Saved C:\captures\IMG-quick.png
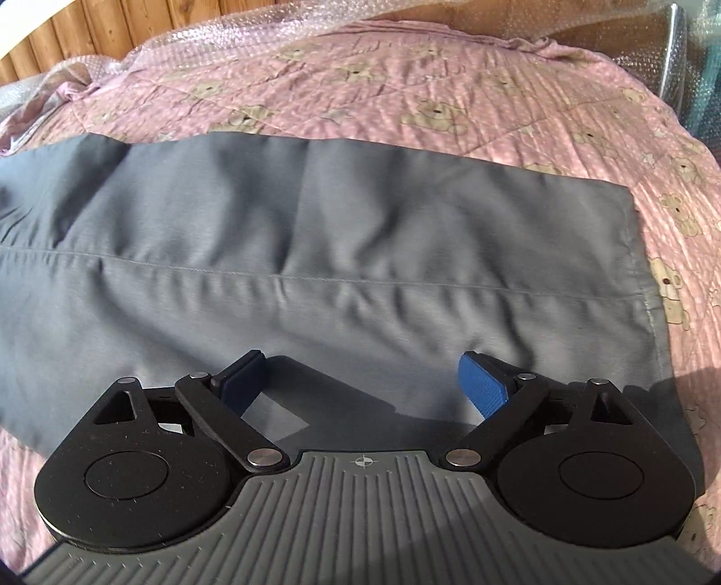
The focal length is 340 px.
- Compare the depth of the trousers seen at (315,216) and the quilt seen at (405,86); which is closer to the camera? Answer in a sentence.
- Between the trousers seen at (315,216) and the quilt seen at (405,86), the lens is nearest to the trousers.
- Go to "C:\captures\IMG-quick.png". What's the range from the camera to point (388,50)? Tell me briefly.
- The scene depth at point (388,50) is 0.315 metres.
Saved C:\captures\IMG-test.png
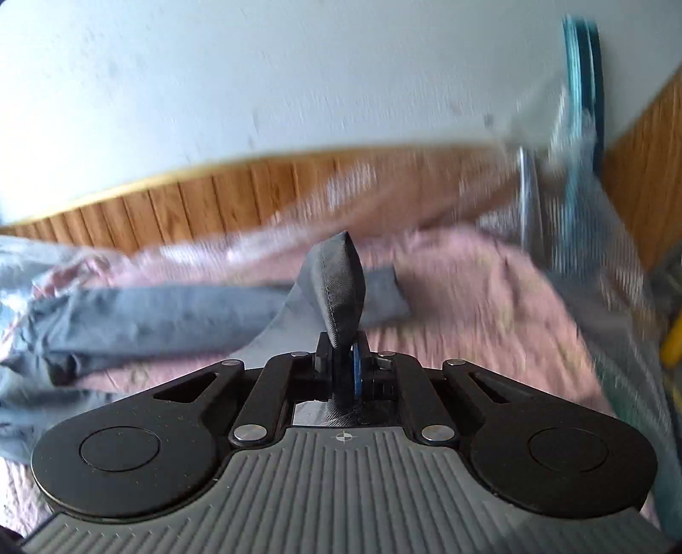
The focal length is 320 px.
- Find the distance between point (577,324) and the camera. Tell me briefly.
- Looking through the camera, point (577,324) is about 0.403 metres away.
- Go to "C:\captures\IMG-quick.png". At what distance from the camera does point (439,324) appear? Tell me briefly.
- Looking through the camera, point (439,324) is about 0.149 metres away.
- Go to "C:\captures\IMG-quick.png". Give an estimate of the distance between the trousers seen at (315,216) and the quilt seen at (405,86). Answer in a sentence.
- The trousers seen at (315,216) and the quilt seen at (405,86) sit about 0.183 metres from each other.
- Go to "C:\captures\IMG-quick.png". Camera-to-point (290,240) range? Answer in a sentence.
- The estimated depth of point (290,240) from the camera is 0.172 metres.
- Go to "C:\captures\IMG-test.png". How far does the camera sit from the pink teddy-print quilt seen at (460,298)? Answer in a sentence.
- The photo places the pink teddy-print quilt seen at (460,298) at a depth of 0.491 metres.
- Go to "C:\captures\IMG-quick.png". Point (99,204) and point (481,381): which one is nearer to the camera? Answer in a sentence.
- Of point (99,204) and point (481,381), the shallower in depth is point (481,381).
